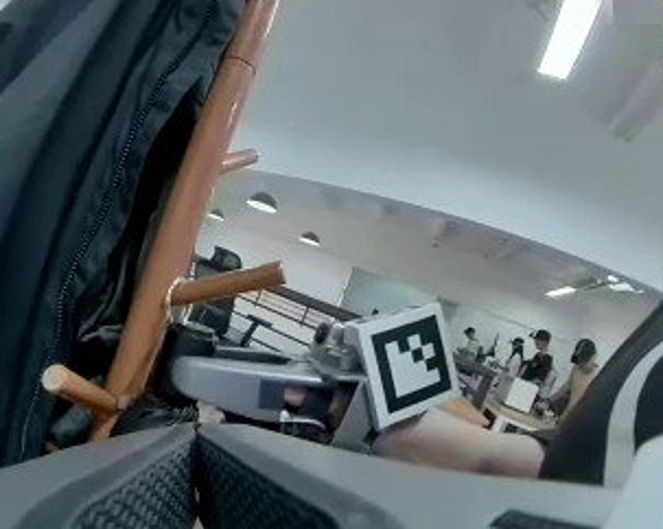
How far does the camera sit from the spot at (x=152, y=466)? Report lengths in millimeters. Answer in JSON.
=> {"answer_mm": 66}
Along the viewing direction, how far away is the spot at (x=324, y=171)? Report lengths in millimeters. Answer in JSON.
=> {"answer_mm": 3463}
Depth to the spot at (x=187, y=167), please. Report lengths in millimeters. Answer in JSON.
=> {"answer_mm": 228}
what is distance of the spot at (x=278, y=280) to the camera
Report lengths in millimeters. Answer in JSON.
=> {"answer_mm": 226}
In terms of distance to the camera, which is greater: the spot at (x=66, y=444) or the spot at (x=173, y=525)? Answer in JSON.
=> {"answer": "spot at (x=66, y=444)"}
